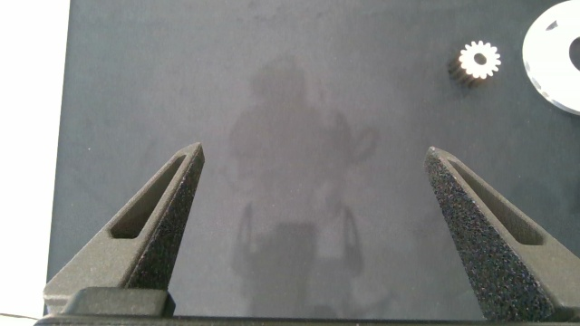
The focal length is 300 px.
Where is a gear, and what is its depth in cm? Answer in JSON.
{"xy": [474, 66], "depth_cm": 30.4}
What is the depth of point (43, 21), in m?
0.342
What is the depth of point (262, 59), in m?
0.332
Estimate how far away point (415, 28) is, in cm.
33.9
